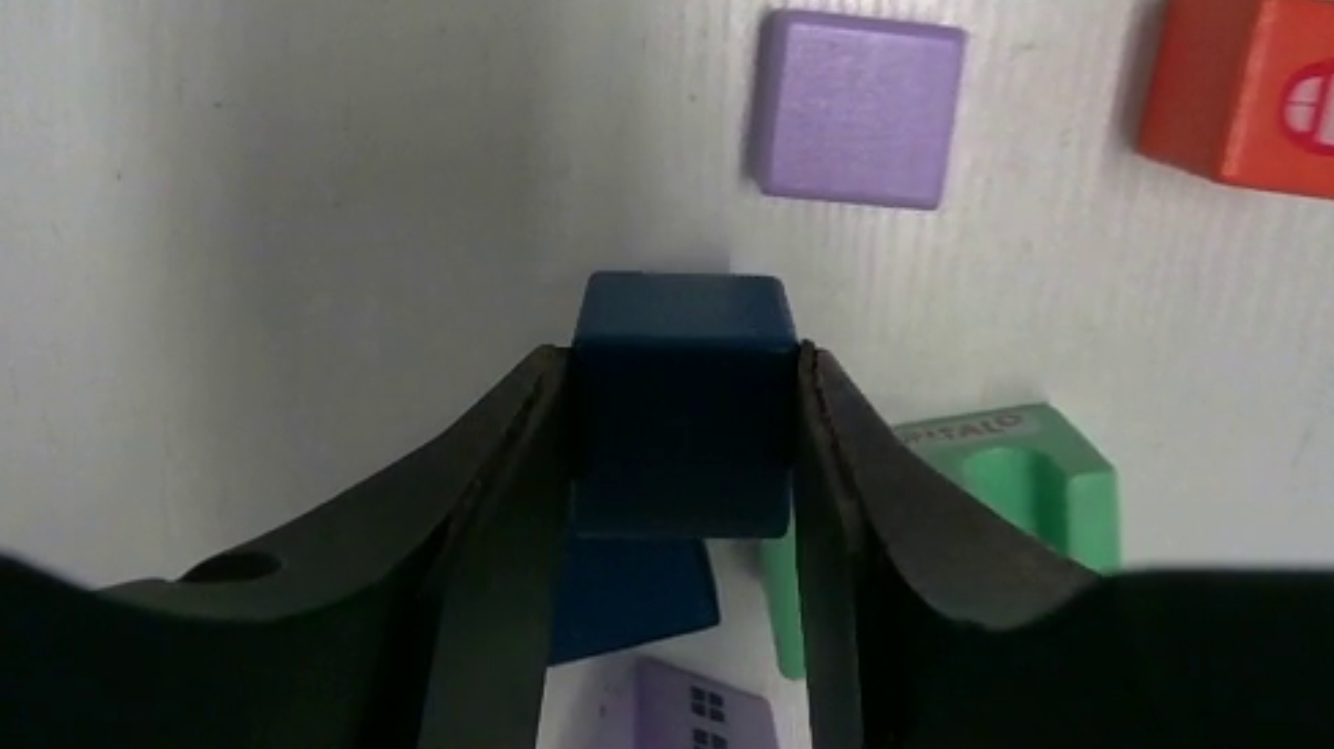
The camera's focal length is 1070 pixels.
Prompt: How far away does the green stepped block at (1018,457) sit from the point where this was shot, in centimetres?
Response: It's roughly 18.5 centimetres from the lens.

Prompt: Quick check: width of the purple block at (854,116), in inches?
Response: Roughly 1.2 inches.

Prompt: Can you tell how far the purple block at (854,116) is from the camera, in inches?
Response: I'd estimate 6.8 inches.

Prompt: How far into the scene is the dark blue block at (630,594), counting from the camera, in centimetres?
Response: I'd estimate 18.8 centimetres.

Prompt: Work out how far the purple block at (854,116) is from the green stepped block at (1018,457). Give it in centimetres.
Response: It comes to 6.6 centimetres.

